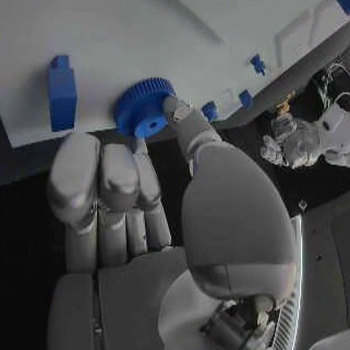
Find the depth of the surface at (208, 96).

Looks like 19.0 cm.

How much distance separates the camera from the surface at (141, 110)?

I'd say 11.5 cm.

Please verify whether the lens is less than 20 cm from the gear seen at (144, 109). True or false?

true

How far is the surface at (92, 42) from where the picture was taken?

Close to 5.8 cm.

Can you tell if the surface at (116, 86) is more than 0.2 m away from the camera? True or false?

false

